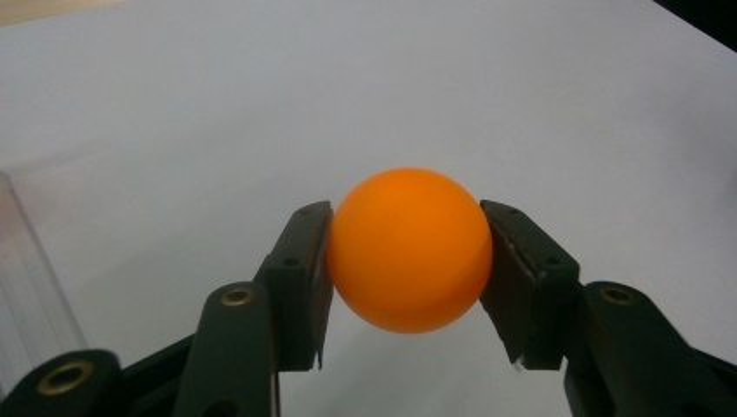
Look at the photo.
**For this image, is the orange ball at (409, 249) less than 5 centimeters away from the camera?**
No

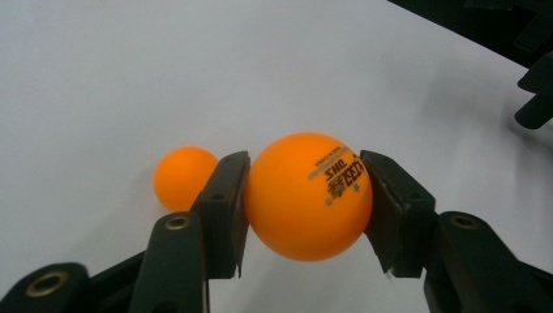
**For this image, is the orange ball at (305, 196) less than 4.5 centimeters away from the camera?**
No

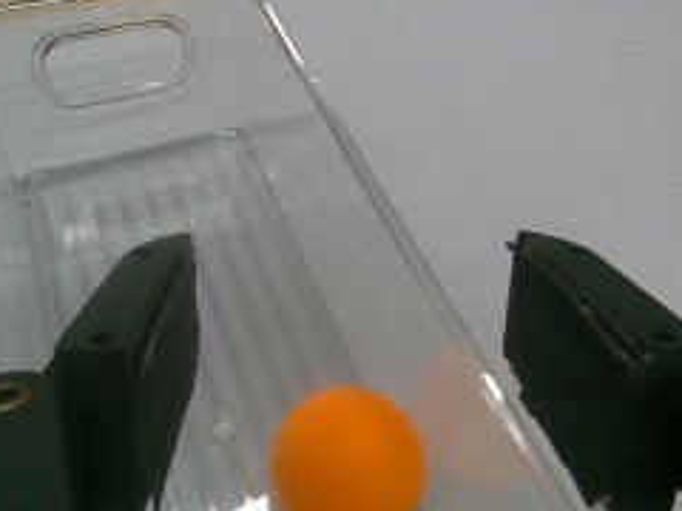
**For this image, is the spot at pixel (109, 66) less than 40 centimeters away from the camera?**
Yes

